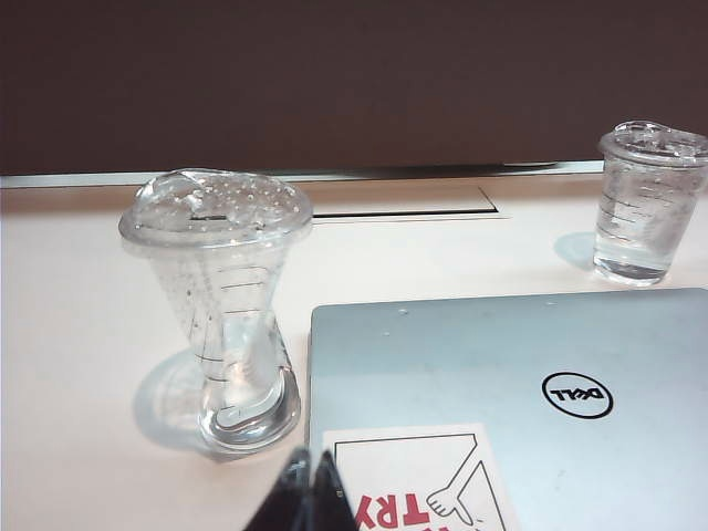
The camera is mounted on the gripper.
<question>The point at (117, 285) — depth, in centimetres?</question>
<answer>I'd say 47 cm.</answer>
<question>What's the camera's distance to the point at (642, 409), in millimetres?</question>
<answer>Maybe 299 mm.</answer>
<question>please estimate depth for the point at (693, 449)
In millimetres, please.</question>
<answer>274 mm or so.</answer>
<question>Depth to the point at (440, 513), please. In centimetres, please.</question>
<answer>It's about 24 cm away.</answer>
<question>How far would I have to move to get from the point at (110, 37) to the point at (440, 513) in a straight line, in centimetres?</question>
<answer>The distance is about 64 cm.</answer>
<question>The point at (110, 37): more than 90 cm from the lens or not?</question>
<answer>No</answer>
